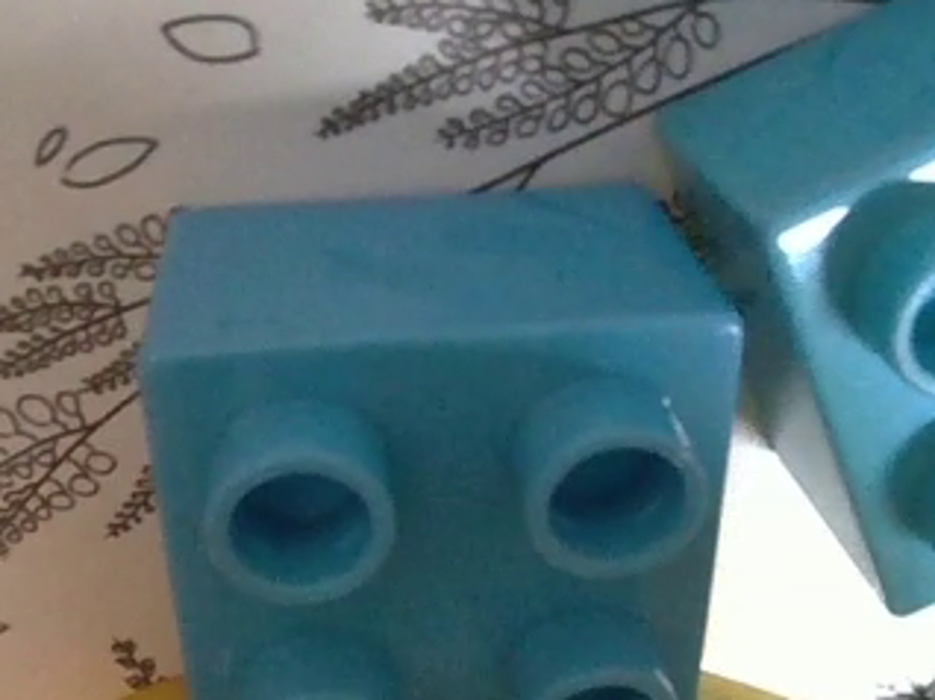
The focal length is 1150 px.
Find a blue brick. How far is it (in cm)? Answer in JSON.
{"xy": [445, 416], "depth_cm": 6.3}
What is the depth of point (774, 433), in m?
0.08
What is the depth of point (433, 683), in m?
0.07
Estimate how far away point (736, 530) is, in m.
0.09
